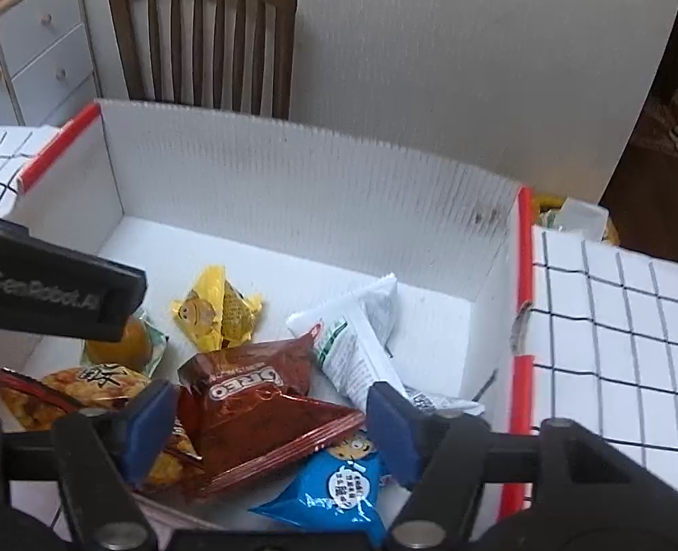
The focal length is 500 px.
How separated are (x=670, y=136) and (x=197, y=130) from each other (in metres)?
2.601

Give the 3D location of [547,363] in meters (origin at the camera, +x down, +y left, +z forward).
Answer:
(0.059, -0.143, 0.319)

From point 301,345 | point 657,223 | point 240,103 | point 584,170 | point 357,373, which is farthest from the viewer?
point 657,223

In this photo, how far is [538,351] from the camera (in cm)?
32.4

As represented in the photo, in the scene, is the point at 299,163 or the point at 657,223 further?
the point at 657,223

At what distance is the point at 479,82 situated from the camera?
980 mm

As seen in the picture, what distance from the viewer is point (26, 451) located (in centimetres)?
7.3

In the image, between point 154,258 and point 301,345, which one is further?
point 154,258

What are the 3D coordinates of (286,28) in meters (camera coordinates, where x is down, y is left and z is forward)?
(-0.435, 0.083, 0.809)

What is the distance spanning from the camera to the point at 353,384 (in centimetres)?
23.9

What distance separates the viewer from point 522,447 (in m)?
0.085

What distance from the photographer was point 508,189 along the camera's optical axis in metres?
0.269

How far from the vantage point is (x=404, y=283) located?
1.130 ft

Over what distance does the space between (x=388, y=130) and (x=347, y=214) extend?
0.845 meters

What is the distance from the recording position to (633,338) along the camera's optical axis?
0.339m

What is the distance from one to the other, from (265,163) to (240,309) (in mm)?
90

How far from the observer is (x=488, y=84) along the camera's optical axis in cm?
98.1

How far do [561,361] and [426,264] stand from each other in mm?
117

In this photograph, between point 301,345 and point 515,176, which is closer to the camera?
point 301,345

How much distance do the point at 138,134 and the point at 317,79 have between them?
31.41 inches

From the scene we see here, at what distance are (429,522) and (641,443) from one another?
0.306m

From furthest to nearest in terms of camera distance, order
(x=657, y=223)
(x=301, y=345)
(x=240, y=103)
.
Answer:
1. (x=657, y=223)
2. (x=240, y=103)
3. (x=301, y=345)

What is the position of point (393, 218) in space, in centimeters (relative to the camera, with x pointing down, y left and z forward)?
(-3.5, -3.3, 30.6)
